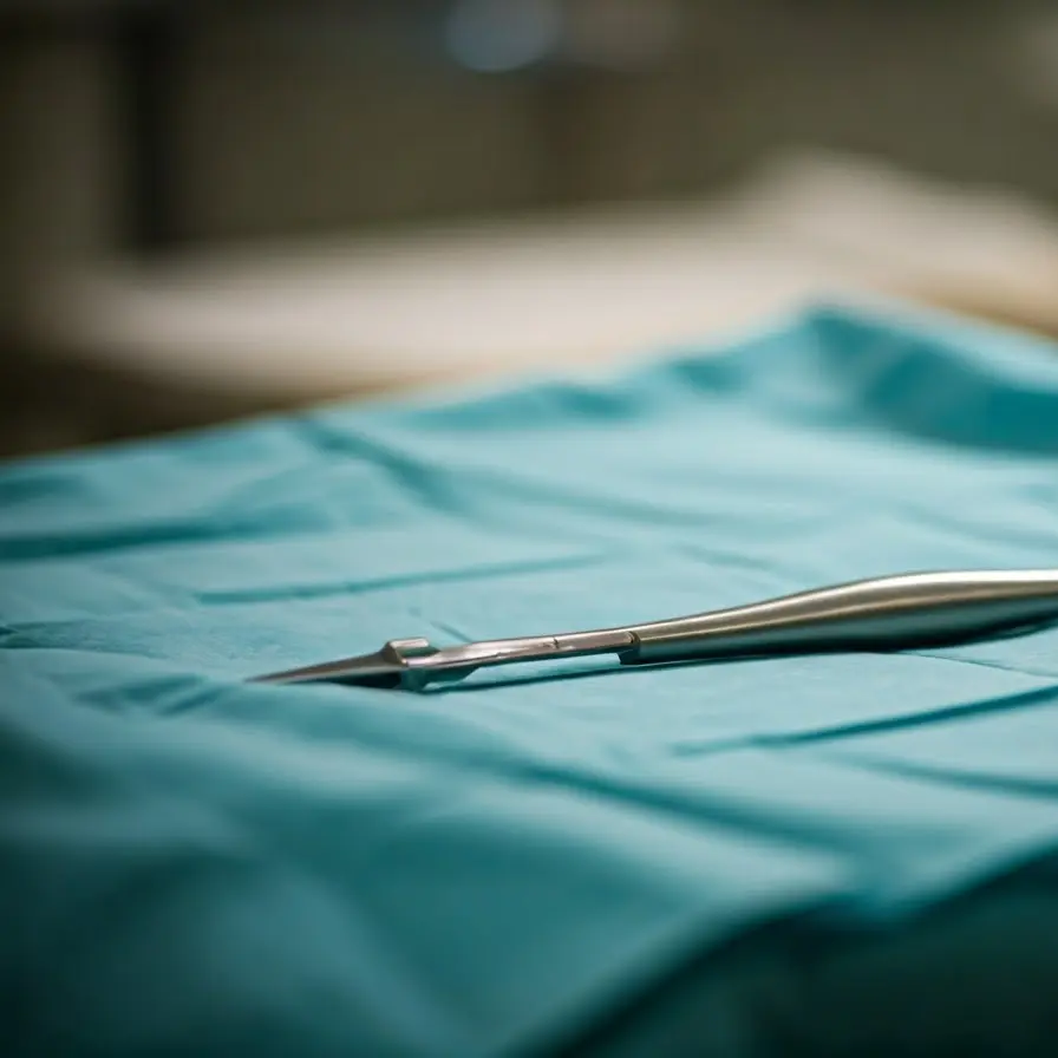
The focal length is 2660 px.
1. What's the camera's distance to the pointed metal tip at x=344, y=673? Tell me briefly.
358 millimeters or so.
